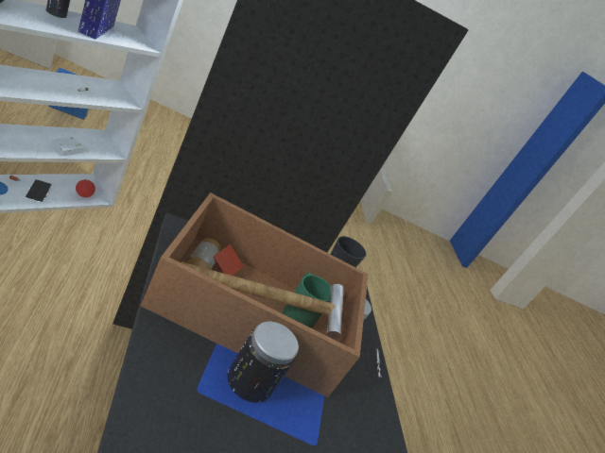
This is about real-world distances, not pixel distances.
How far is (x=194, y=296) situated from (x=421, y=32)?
0.867m

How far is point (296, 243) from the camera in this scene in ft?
3.605

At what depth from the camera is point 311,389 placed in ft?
3.115

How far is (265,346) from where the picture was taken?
813mm

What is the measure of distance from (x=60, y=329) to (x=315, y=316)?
1.049 metres

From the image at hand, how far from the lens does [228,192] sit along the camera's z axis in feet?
4.973

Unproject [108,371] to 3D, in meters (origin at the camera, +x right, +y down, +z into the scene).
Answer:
(-0.618, 0.462, 1.642)

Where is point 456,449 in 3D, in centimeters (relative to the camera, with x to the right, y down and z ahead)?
(61.6, 89.6, 206.9)

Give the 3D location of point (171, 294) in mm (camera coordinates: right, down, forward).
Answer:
(-228, 119, 897)

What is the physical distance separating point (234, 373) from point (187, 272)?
0.185 m

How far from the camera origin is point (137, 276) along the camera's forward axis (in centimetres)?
167.5

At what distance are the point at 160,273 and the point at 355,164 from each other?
30.36 inches

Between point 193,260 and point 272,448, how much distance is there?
0.383 meters

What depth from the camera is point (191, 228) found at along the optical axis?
980mm

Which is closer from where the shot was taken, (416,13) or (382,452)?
(382,452)

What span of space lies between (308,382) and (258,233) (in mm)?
331

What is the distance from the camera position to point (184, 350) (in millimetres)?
889

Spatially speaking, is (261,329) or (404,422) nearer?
(261,329)

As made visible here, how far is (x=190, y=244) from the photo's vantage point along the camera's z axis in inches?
43.79

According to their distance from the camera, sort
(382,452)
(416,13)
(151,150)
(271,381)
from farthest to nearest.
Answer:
(151,150) → (416,13) → (382,452) → (271,381)

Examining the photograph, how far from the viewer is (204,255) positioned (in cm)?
102.8

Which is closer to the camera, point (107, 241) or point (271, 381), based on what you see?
point (271, 381)

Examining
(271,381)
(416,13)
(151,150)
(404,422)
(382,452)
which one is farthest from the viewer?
(151,150)
